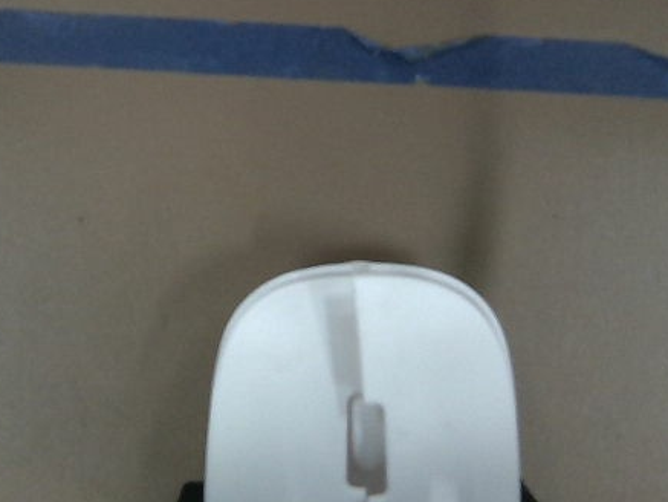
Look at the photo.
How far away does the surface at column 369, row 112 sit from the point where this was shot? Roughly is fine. 0.14 meters
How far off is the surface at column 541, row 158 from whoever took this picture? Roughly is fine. 0.14 meters
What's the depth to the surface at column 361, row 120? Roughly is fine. 0.14 meters
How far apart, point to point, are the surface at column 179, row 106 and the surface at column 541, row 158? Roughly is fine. 0.07 meters
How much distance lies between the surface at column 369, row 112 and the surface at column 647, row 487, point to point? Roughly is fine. 0.10 meters
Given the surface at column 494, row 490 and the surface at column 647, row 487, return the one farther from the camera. the surface at column 647, row 487
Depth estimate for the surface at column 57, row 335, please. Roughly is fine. 0.14 meters
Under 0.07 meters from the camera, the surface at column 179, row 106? no
